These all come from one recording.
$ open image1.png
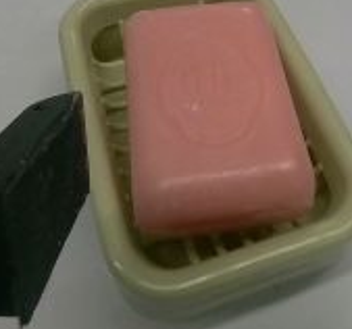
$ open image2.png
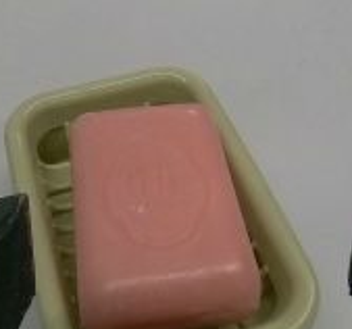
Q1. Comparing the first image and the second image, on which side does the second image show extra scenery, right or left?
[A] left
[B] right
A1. [B] right

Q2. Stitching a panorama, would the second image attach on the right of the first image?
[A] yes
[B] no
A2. [A] yes

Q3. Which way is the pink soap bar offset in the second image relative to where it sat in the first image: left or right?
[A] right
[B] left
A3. [B] left

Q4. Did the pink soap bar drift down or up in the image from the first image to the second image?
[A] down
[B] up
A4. [A] down

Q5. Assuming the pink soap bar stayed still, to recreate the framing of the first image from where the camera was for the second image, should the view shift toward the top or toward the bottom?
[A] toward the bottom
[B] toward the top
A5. [A] toward the bottom

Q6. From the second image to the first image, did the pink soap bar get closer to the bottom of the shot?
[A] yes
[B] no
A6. [B] no

